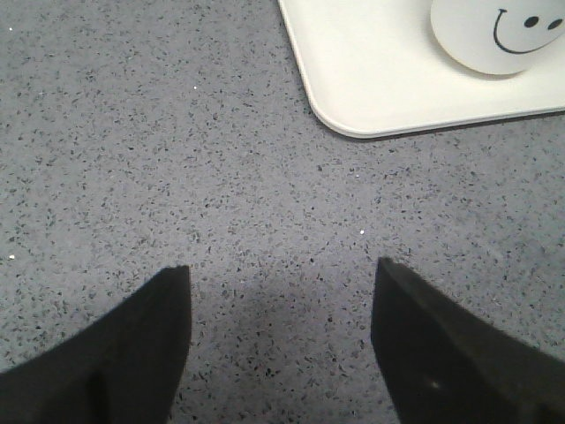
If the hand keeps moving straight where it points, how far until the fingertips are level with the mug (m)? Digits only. 0.18
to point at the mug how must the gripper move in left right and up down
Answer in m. right: 0.13, up: 0.07
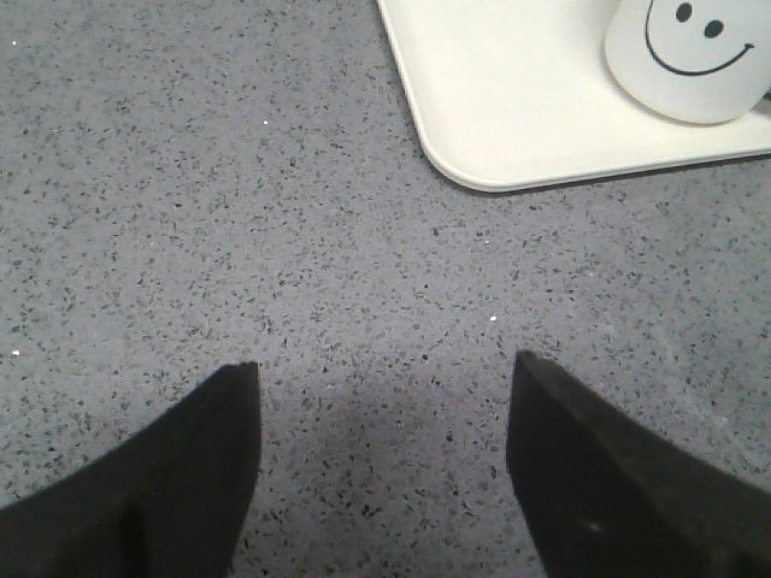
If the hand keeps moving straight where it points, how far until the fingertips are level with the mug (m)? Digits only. 0.18
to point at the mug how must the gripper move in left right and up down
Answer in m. right: 0.14, up: 0.06
